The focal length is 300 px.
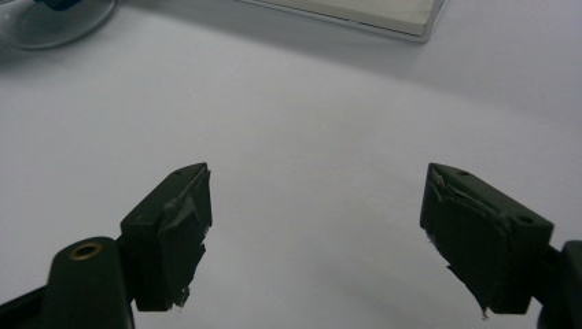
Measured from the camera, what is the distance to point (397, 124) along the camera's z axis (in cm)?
19.5

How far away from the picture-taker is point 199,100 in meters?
0.226

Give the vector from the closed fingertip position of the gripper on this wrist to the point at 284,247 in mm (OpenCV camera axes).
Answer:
(-12, 39, 51)

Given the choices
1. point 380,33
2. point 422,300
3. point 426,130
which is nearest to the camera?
point 422,300

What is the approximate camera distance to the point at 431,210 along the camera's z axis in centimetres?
9.0

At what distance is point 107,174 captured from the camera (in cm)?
20.1

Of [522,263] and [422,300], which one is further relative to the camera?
[422,300]

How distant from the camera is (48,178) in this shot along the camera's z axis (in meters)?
0.205

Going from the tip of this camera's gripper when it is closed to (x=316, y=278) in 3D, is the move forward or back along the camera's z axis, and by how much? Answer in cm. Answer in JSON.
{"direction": "forward", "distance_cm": 4.0}

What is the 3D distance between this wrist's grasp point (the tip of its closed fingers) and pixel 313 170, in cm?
7.2

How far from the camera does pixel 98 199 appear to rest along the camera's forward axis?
0.192 m

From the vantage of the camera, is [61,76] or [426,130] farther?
[61,76]

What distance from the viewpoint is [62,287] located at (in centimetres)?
5.4

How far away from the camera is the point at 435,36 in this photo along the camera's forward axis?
23.2cm

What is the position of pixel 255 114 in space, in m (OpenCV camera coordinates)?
(-0.025, -0.035, 0.213)

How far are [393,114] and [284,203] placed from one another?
0.309ft

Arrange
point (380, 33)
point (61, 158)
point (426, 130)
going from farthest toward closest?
point (380, 33)
point (61, 158)
point (426, 130)

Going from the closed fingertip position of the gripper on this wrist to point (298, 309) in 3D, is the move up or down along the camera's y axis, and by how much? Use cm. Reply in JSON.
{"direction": "down", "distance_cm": 6.5}

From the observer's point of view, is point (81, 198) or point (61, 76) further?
point (61, 76)

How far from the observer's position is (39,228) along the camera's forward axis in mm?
186

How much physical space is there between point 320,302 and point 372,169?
0.081m

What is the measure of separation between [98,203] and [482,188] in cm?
20.8

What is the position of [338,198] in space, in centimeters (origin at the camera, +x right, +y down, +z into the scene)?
(2.8, 2.0, 17.4)

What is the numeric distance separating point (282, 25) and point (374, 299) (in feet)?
0.743

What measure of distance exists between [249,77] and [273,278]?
0.497 feet

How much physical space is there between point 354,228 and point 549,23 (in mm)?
224

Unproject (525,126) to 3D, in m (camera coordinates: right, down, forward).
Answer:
(0.145, -0.023, 0.183)
